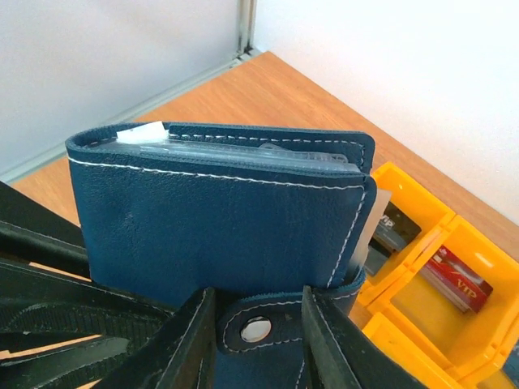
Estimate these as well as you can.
My fingers reach the silver snap once I move 1 mm left, 2 mm down and 7 mm back.
